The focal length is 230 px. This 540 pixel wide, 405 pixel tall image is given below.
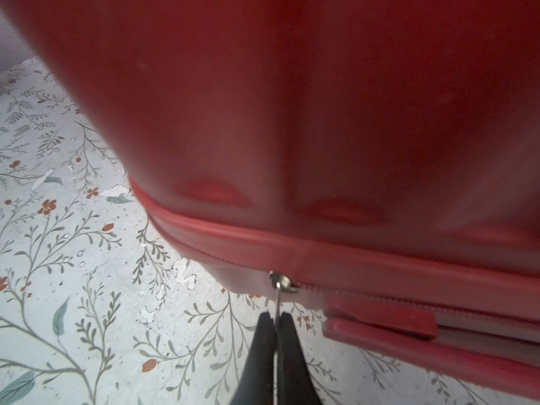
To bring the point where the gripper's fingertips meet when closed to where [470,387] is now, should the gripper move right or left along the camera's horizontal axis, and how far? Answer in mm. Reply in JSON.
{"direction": "right", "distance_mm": 135}

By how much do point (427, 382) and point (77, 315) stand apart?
27.7 cm

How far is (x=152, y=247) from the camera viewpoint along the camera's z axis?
0.223 metres

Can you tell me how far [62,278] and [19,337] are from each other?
46 mm

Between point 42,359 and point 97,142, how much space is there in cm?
23.2

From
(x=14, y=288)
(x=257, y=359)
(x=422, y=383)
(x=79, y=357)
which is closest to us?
(x=257, y=359)

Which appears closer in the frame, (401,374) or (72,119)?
(401,374)

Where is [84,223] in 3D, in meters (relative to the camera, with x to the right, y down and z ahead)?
(-0.194, 0.020, 0.242)

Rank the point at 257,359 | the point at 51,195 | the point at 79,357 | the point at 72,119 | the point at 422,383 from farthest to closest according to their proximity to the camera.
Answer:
the point at 72,119 → the point at 51,195 → the point at 79,357 → the point at 422,383 → the point at 257,359

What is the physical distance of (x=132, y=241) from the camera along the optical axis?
228 mm

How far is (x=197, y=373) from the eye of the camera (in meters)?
0.170

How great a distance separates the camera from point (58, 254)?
22.6 cm

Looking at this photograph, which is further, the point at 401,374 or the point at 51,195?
the point at 51,195

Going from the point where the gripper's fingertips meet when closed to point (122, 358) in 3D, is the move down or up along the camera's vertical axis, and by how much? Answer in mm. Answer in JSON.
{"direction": "down", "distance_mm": 62}

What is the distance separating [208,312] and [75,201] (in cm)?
19.8

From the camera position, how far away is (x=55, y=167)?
0.940 ft

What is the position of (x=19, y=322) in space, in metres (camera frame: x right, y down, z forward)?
(-0.209, 0.094, 0.196)

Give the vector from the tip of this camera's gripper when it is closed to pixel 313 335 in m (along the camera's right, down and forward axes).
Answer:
(0.031, 0.047, 0.081)

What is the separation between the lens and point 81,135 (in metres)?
0.316

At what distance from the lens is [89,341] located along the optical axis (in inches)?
7.30

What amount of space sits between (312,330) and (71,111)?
433mm

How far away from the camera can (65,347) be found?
0.184 metres

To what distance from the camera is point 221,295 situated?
0.196m

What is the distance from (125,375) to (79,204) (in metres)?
0.177

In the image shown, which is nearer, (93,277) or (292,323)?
(292,323)

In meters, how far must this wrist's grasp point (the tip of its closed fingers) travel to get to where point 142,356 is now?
0.142

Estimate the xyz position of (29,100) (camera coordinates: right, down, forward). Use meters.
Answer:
(-0.382, -0.151, 0.366)
